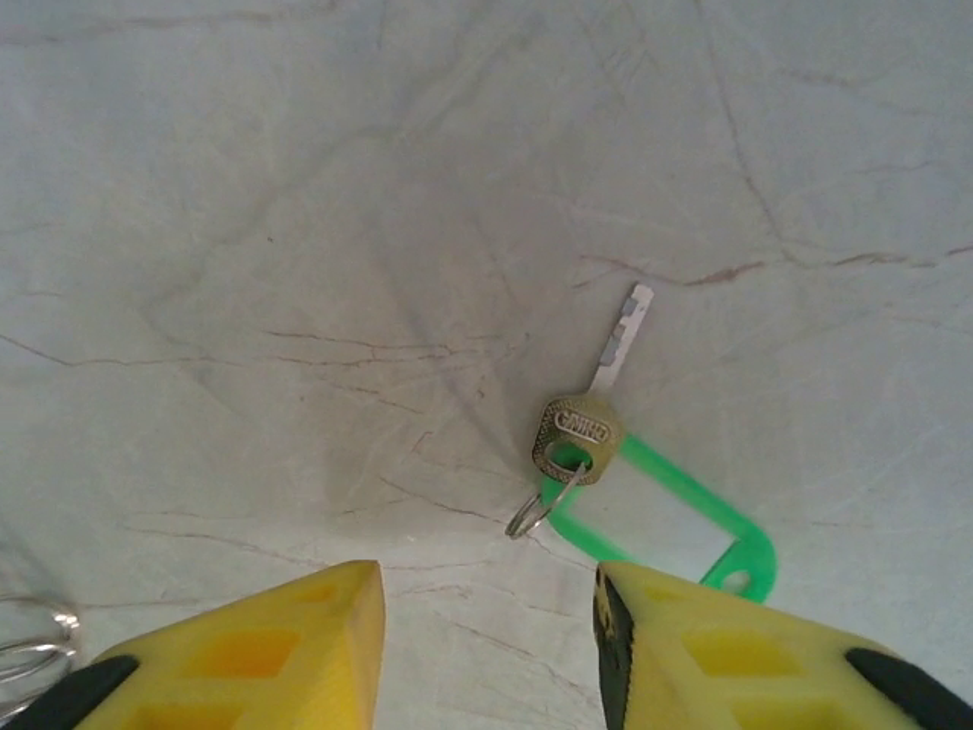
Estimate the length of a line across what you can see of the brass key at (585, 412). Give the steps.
True size ~ 1.3 cm
Edges: (550, 402), (621, 424)
Size in pixels = sqrt((621 - 550)**2 + (424 - 402)**2) = 74 px
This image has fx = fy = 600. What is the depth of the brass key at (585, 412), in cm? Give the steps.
Depth = focal length * true size / size in pixels = 600 * 1.3 / 74 = 10.5 cm
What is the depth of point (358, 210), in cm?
9.5
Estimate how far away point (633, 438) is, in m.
0.105
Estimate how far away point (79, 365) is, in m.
0.103
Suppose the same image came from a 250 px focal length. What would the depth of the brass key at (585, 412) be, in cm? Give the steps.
Depth = focal length * true size / size in pixels = 250 * 1.3 / 74 = 4.4 cm
